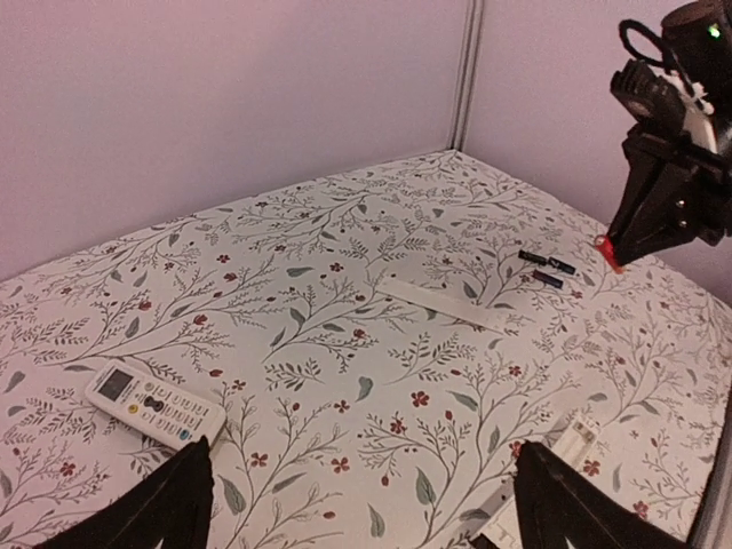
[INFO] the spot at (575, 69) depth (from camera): 24 in
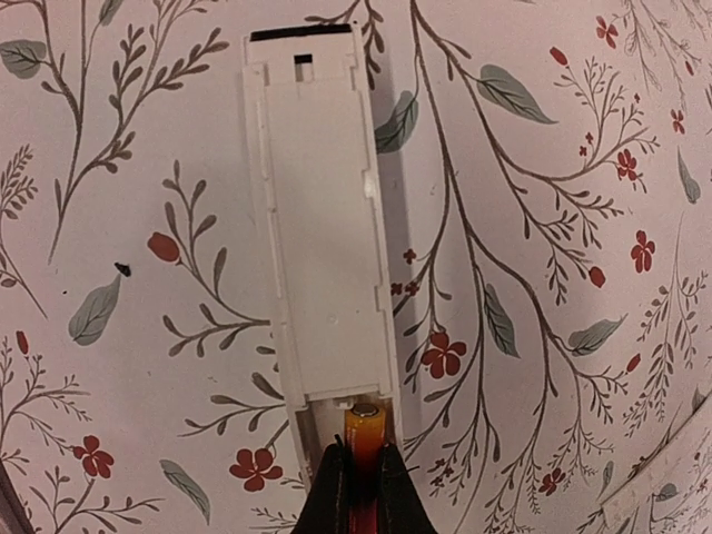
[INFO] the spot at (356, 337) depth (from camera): 3 in
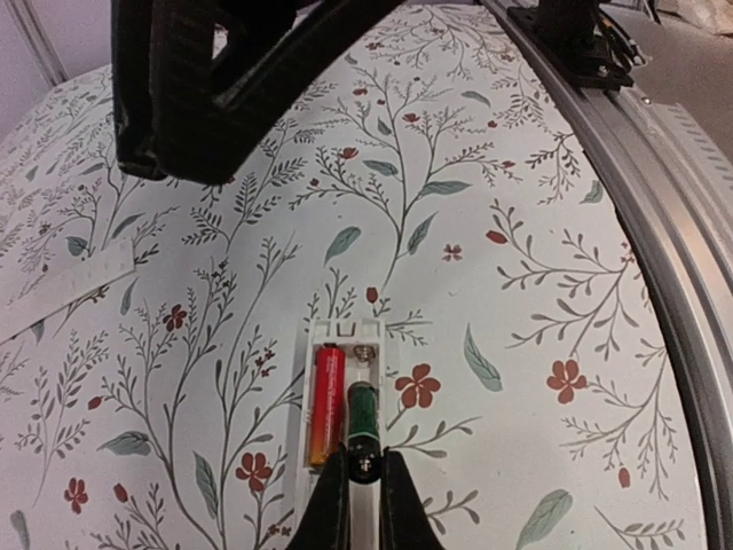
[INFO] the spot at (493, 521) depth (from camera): 5 in
